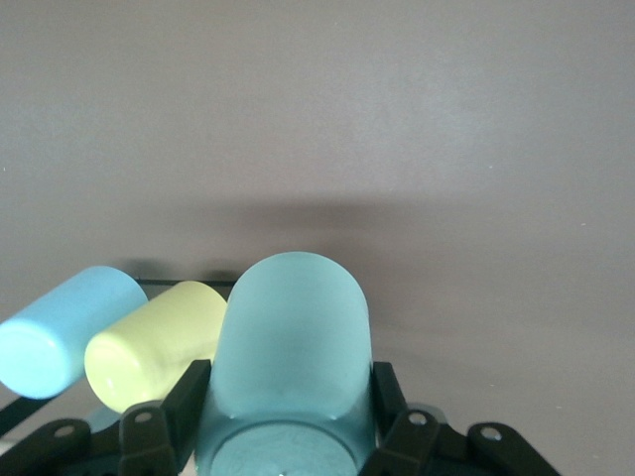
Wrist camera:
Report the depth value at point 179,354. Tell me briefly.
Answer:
Somewhere near 25.6 centimeters.
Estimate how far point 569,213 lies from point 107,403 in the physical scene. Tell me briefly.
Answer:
Close to 39.1 centimeters.
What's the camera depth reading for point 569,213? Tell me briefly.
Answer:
33.8 centimeters or so.
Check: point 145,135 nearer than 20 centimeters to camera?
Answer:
No
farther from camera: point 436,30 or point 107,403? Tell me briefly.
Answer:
Point 436,30 is the farther one.
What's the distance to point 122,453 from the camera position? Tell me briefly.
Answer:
Estimated at 9.7 centimeters.
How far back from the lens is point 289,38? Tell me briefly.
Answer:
Looks like 33.5 centimeters.
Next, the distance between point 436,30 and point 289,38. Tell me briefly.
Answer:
12.6 centimeters or so.
